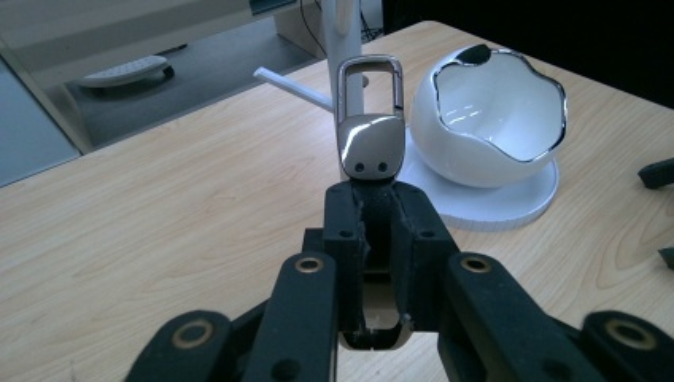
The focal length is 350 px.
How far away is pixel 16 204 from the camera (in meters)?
0.373

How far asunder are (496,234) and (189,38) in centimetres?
138.1

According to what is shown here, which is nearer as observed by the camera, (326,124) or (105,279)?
(105,279)

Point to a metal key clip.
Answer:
(367, 120)

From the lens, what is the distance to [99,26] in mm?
1140

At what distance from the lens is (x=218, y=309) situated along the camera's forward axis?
0.277 metres

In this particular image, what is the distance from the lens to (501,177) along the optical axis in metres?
0.284

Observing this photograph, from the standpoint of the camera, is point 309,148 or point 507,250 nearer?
point 507,250

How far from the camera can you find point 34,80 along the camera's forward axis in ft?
3.702

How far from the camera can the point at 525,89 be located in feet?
1.086

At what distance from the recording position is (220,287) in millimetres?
291

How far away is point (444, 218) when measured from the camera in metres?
0.317

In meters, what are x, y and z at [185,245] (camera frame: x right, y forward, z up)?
(-0.142, 0.322, -0.051)

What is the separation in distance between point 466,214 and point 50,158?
1.500 m

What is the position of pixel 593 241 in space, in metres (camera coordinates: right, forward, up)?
(0.224, 0.299, -0.044)

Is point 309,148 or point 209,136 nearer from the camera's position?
point 309,148

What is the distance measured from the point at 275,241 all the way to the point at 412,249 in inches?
9.97

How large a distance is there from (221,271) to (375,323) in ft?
0.747
